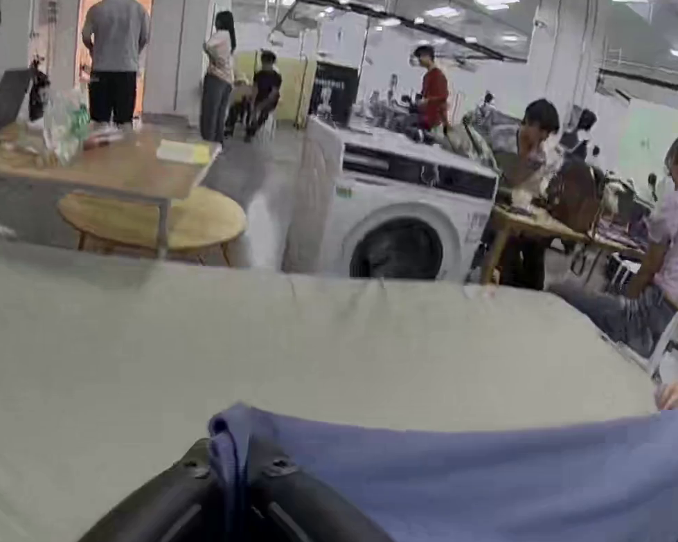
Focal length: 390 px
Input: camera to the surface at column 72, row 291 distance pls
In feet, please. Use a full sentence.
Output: The camera is separated from the surface at column 72, row 291 by 2.0 feet.
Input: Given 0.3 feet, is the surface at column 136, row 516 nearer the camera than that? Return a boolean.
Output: true
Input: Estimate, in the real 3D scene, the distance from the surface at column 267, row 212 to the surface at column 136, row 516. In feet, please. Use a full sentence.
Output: Going straight from the surface at column 267, row 212 to the surface at column 136, row 516 covers 10.2 feet.
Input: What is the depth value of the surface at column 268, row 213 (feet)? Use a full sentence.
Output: Along the camera's viewing axis, the surface at column 268, row 213 is 10.0 feet out.
